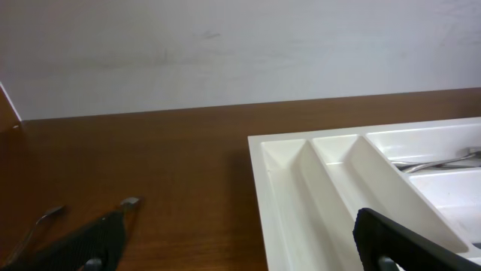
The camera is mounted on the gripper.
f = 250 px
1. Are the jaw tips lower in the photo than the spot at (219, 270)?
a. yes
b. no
b.
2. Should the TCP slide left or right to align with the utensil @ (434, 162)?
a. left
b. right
b.
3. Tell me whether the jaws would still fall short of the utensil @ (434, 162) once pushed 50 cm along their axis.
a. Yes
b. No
b.
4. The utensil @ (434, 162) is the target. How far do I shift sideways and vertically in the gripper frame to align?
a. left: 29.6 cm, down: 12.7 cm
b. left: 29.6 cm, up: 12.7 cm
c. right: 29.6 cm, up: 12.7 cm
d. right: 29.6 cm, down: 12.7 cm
d.
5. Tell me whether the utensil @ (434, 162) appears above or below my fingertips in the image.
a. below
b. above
b.
